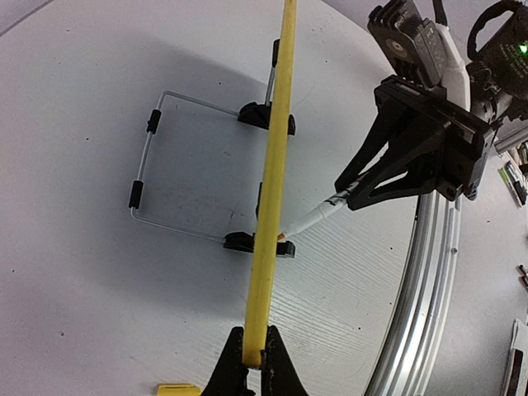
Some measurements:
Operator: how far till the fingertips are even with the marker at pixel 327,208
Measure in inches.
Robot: 3.9
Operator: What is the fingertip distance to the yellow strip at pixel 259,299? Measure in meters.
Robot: 0.039
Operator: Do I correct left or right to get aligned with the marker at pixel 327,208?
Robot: right
